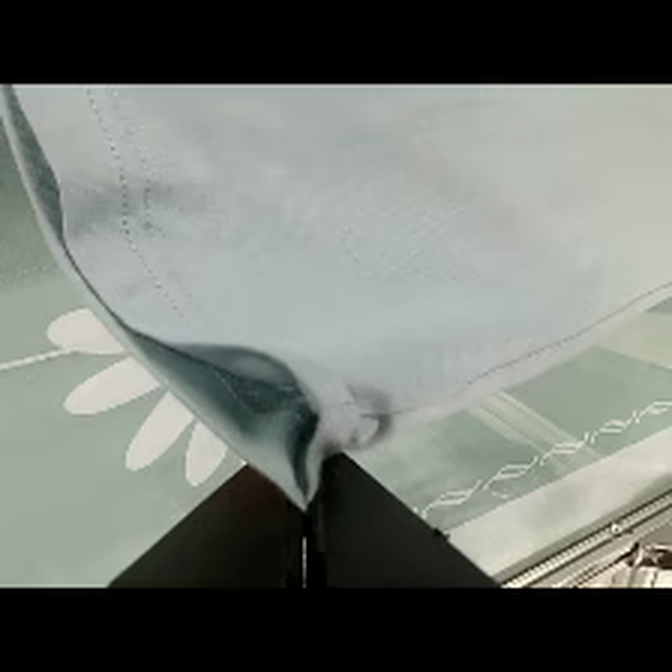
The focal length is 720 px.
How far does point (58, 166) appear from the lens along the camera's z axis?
16.4 cm

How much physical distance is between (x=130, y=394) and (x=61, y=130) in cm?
7.4

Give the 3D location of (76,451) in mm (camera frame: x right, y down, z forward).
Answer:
(-66, 29, 201)

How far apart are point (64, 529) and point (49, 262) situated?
0.084 meters

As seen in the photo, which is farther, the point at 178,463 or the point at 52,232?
the point at 178,463

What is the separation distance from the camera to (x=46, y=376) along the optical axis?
18.6 cm

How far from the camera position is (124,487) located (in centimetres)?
21.5

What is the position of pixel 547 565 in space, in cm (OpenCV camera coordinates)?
(12.5, 11.6, 38.5)

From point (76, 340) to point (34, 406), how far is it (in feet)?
0.069

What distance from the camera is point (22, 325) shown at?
0.177 meters

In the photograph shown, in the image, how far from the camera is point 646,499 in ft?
1.366

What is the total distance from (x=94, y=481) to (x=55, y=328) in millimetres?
51

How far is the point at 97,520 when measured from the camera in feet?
0.708

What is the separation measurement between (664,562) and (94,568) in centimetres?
36.4

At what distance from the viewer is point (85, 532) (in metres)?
0.215

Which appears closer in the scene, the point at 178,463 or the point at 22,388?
the point at 22,388

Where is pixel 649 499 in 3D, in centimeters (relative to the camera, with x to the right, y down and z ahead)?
(19.5, 8.8, 41.8)

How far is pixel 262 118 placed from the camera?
18.4 centimetres

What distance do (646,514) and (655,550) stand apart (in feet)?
0.110

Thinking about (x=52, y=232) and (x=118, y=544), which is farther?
(x=118, y=544)

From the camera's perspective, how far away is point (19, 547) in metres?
0.206
